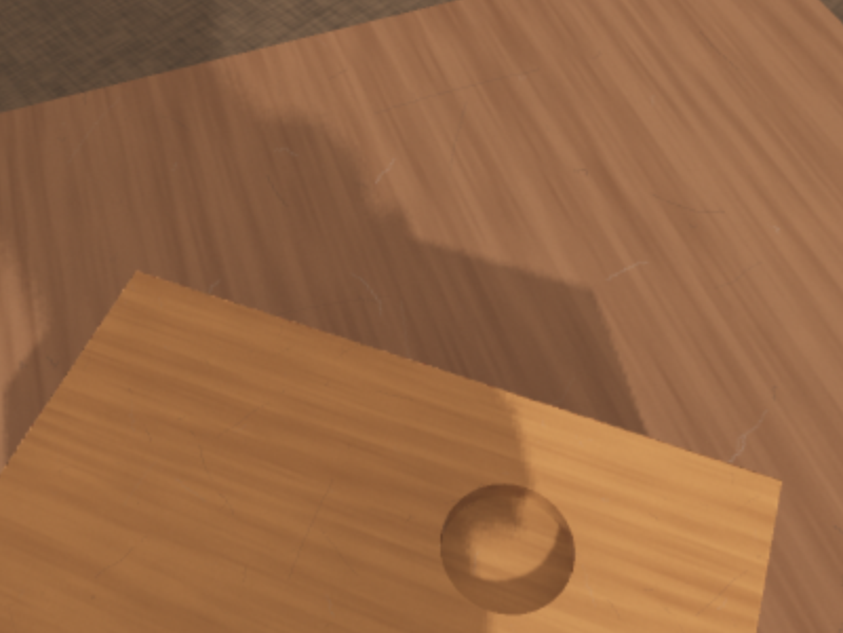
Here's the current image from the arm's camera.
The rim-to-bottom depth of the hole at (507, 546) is 0.5 cm.
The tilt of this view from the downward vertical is 33°.
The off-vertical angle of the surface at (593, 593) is 90°.
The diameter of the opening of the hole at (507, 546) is 2.2 cm.
